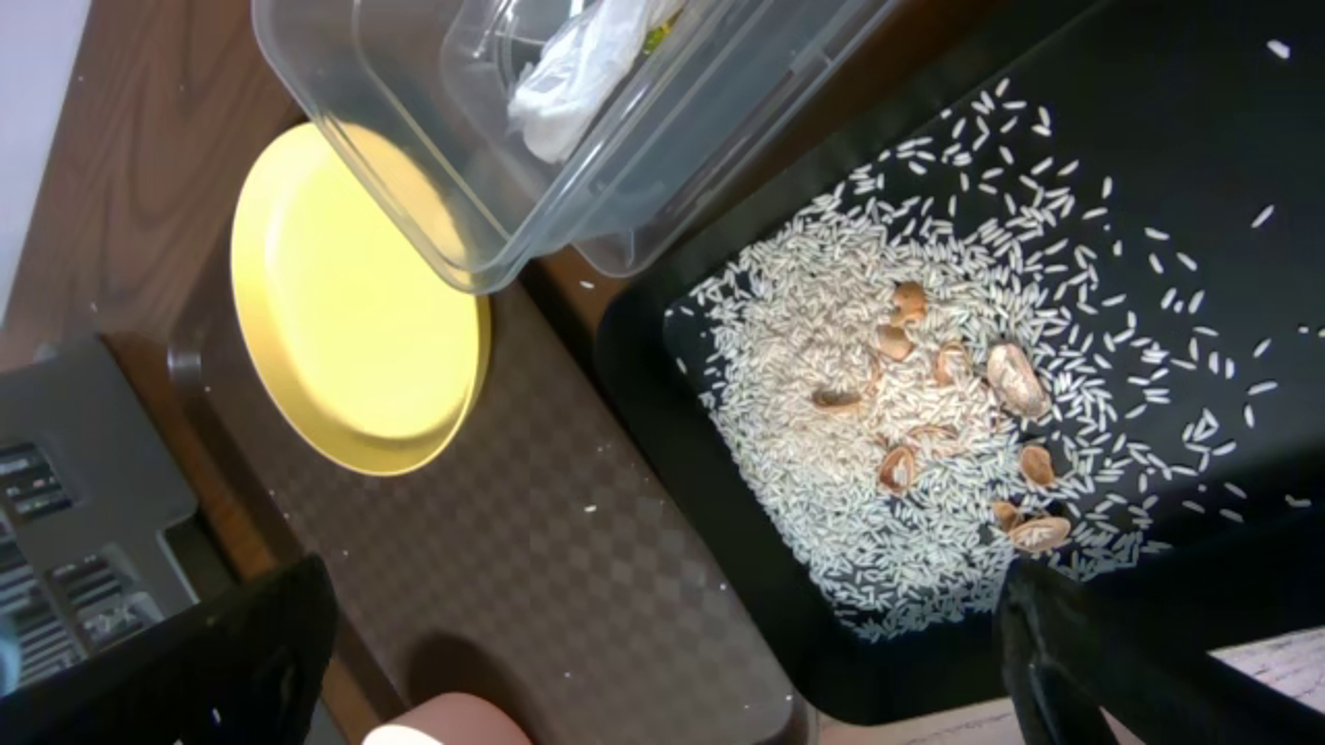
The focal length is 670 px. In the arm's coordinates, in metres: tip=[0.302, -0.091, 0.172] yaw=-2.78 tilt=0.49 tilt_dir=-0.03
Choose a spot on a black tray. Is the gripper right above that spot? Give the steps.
Black tray: at (1170, 58)
Where the gripper would land: (870, 357)
Error right in the image ≈ 0.078 m
Error up in the image ≈ 0.098 m
Image right, in the arm's axes = (cos(yaw), sin(yaw)) = (cos(-2.78), sin(-2.78)) = (-0.935, -0.354)
Image up, in the arm's axes = (-sin(yaw), cos(yaw)) = (0.354, -0.935)
Move = error right × image right + error up × image up = 0.078 × (-0.935, -0.354) + 0.098 × (0.354, -0.935) = (-0.038, -0.119) m
Target = tip + move = (0.302, -0.091) + (-0.038, -0.119) = (0.264, -0.210) m
Distance to move = √((-0.038)² + (-0.119)²) = 0.125 m
Lined up (within 0.02 m)? 0.125 ≥ 0.02, so no
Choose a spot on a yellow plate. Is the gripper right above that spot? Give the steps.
Yellow plate: at (365, 338)
Where the gripper would land: (870, 357)
Error right in the image ≈ -0.270 m
Error up in the image ≈ -0.019 m, after correcting for the viewing angle (in raw pixels, the point is above the landing spot)
Image right, in the arm's axes = (cos(yaw), sin(yaw)) = (cos(-2.78), sin(-2.78)) = (-0.935, -0.354)
Image up, in the arm's axes = (-sin(yaw), cos(yaw)) = (0.354, -0.935)
Move = error right × image right + error up × image up = -0.270 × (-0.935, -0.354) + (-0.019) × (0.354, -0.935) = (0.246, 0.113) m
Target = tip + move = (0.302, -0.091) + (0.246, 0.113) = (0.548, 0.022) m
Distance to move = √(0.246² + 0.113²) = 0.271 m
Lined up (within 0.02 m)? 0.271 ≥ 0.02, so no
